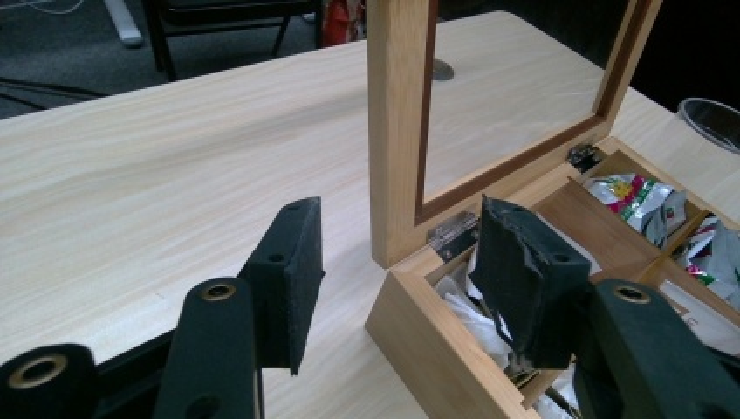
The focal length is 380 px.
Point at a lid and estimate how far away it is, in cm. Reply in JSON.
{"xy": [484, 126], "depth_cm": 20.2}
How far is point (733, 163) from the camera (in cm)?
28.0
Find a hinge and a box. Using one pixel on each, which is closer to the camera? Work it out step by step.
Hinge: at (451, 240), depth: about 20.3 cm
Box: at (461, 388), depth: about 17.2 cm
Depths: 17.2 < 20.3
Closer to the camera: box
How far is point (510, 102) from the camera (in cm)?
20.7
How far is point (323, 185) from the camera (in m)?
0.307
